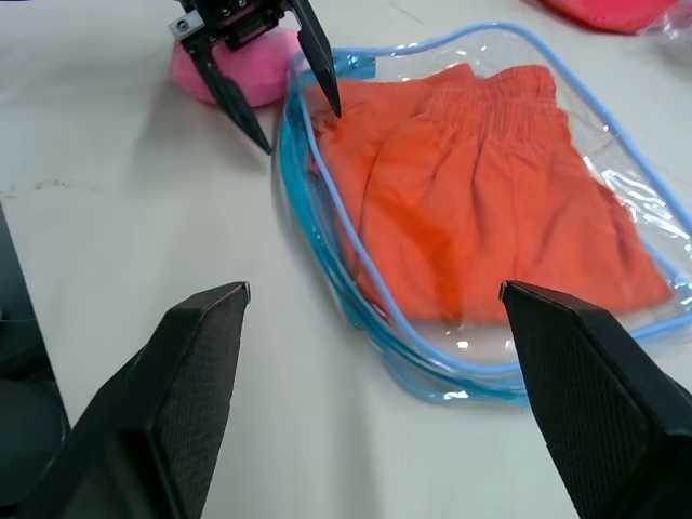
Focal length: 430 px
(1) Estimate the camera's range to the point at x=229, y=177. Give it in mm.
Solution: 261 millimetres
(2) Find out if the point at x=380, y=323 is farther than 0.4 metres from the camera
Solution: no
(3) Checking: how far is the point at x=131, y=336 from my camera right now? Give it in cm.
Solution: 19.7 centimetres
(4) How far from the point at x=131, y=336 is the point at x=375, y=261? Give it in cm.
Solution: 12.0 centimetres
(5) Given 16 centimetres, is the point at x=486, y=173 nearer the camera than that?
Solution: no
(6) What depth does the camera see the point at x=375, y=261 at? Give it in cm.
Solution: 21.0 centimetres
